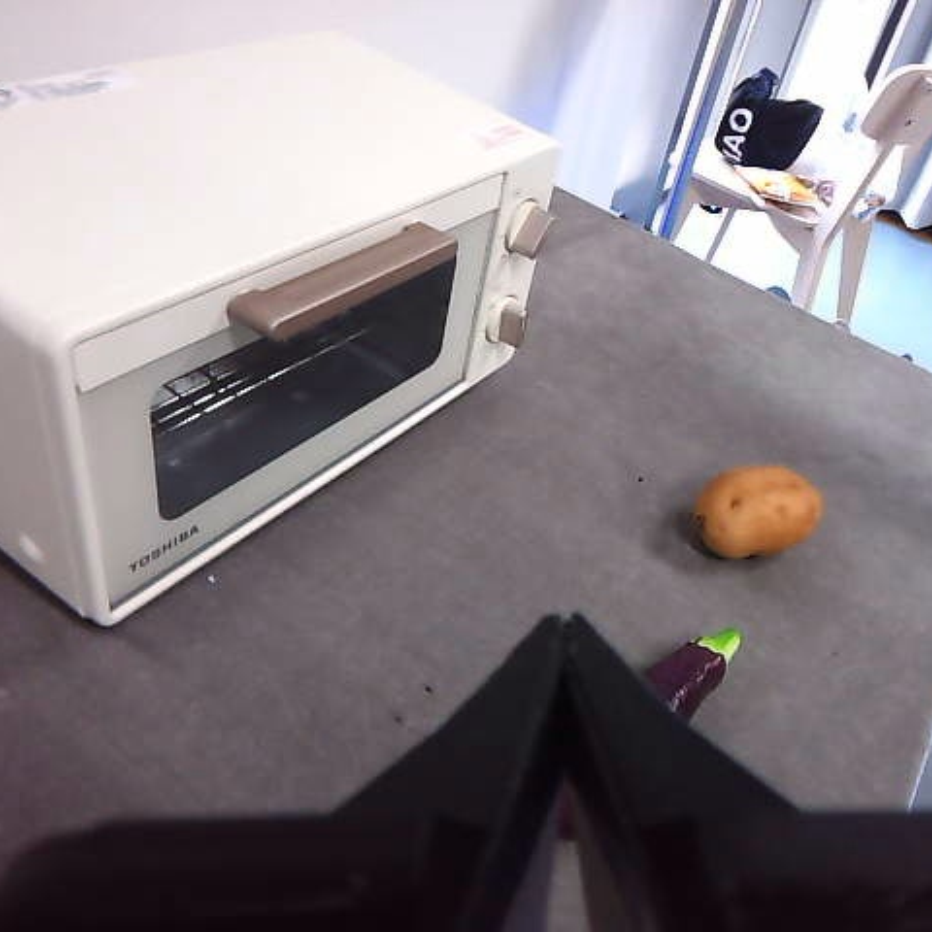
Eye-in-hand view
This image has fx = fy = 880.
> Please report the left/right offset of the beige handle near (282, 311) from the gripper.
left: 126 mm
